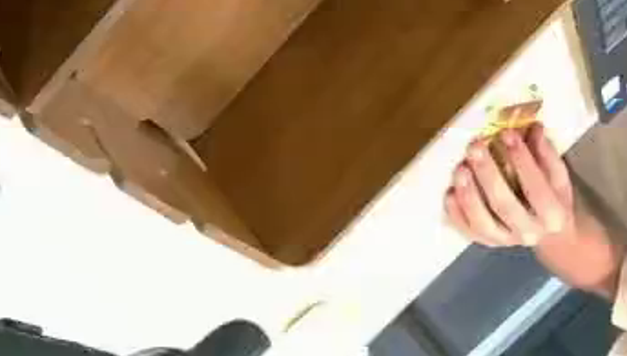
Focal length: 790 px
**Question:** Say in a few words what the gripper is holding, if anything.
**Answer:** Nothing that can be seen

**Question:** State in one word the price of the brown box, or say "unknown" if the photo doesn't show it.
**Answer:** Unknown

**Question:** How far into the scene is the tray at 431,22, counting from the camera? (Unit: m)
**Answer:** ~0.22 m

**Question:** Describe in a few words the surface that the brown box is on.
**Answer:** A bright white tabletop

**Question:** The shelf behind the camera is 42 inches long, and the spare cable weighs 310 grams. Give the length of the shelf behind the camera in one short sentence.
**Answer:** The shelf behind the camera is 42 inches long.

